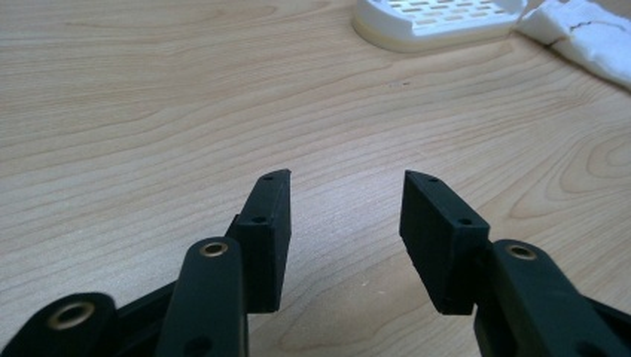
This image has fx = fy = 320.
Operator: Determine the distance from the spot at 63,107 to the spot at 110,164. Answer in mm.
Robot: Around 48 mm.
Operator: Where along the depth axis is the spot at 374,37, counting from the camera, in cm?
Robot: Around 24.0 cm.
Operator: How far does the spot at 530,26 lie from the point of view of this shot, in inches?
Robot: Around 11.9 in.
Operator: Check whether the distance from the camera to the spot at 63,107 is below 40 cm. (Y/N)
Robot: Y.
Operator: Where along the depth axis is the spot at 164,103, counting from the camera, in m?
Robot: Around 0.174 m.
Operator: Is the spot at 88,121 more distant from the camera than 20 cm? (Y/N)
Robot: N.
